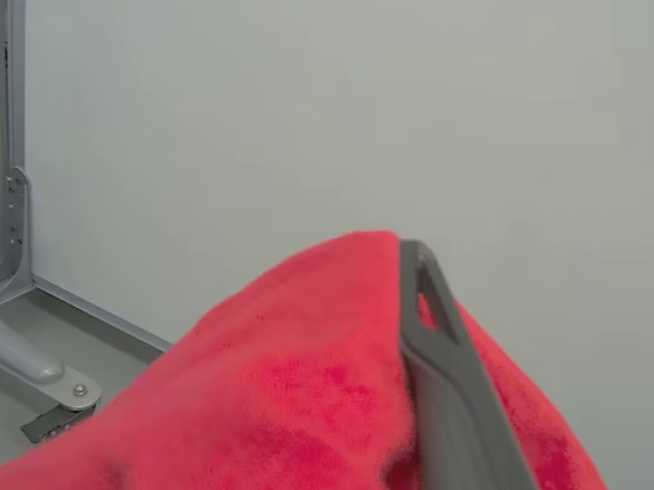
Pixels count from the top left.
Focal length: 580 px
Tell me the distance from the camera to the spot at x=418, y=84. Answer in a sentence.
It's roughly 532 mm from the lens.
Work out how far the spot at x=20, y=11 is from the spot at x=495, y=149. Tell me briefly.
Around 580 mm, point to point.
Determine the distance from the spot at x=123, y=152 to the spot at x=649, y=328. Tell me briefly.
Close to 618 mm.
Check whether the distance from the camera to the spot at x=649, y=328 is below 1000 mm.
yes
